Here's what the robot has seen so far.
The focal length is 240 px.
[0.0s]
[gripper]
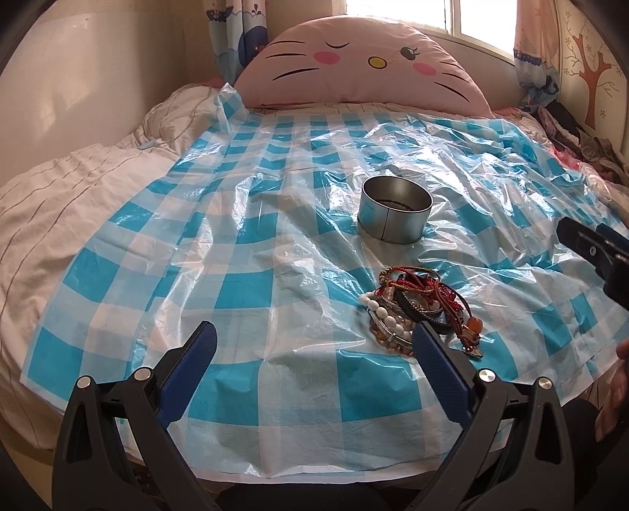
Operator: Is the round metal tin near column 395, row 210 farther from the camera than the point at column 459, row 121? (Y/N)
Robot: N.
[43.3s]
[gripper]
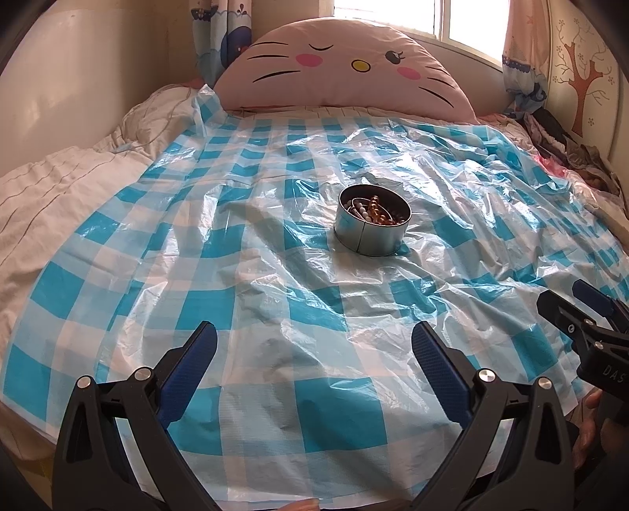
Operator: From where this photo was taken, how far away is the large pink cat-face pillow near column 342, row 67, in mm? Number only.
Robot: 707
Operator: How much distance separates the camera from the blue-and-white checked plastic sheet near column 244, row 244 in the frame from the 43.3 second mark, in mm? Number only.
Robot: 290
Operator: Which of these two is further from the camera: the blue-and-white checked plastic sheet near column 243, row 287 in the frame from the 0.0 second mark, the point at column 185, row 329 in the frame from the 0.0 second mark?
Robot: blue-and-white checked plastic sheet near column 243, row 287 in the frame from the 0.0 second mark
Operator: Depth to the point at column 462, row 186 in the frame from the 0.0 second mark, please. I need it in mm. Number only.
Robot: 368
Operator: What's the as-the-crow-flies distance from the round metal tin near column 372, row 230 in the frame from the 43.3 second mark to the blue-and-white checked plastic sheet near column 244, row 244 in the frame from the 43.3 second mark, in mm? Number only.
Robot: 155
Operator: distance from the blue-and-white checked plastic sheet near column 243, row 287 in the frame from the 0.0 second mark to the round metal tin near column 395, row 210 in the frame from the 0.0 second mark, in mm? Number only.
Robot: 191
